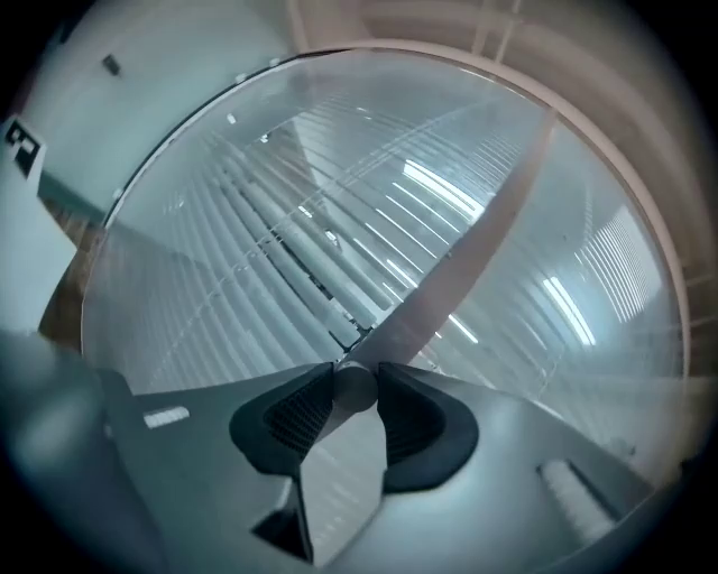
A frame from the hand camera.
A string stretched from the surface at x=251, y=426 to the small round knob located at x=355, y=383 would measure 75 millimetres.
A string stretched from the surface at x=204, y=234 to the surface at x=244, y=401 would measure 290 millimetres.
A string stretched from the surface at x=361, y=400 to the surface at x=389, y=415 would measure 23 millimetres.
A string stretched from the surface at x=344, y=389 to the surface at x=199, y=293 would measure 237 millimetres.
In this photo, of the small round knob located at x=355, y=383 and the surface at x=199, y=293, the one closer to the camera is the small round knob located at x=355, y=383.
